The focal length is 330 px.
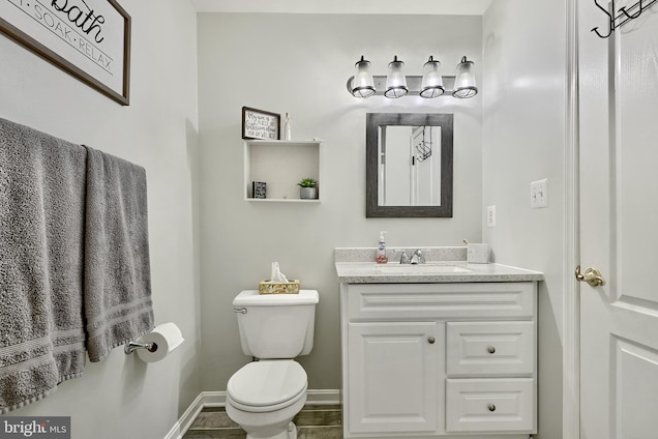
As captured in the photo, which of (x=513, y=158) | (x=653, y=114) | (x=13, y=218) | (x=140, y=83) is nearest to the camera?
(x=13, y=218)

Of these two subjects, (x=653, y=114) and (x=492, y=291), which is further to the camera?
(x=492, y=291)

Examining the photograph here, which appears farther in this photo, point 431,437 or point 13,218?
point 431,437

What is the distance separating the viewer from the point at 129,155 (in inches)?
52.4

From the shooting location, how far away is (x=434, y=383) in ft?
5.01

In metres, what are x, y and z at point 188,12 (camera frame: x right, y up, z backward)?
(-0.82, 1.21, -1.95)

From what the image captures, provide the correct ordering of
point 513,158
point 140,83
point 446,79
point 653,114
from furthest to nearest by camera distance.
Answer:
point 446,79 > point 513,158 > point 140,83 > point 653,114

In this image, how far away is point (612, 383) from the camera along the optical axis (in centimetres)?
116

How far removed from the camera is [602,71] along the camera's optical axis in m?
1.17

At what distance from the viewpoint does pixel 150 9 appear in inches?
58.8

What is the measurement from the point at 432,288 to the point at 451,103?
1242mm

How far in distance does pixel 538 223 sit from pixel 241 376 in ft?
5.09

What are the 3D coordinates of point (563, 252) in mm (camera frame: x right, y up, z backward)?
(963, -134, -1358)

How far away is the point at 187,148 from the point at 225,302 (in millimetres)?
967

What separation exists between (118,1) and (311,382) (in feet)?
7.08

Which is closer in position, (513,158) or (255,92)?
(513,158)

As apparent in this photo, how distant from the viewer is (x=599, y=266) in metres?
1.20

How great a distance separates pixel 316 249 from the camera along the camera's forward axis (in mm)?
2102

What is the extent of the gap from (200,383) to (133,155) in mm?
1473

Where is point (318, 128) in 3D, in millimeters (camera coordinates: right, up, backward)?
(-69, 574, -2099)

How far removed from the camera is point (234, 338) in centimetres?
210

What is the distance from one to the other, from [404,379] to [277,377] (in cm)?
59

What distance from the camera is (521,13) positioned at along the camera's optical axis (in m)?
1.65
